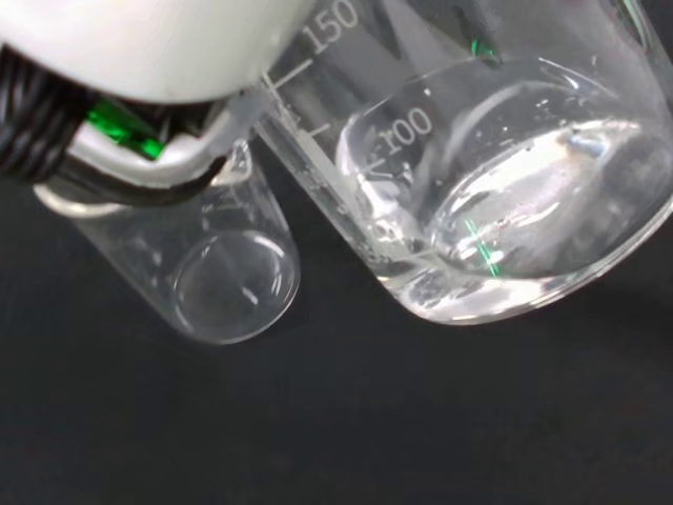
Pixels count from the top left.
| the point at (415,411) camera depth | 240 mm. |
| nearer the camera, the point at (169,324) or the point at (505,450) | The point at (505,450). |
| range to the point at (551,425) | 228 mm. |
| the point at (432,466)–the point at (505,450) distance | 26 mm. |
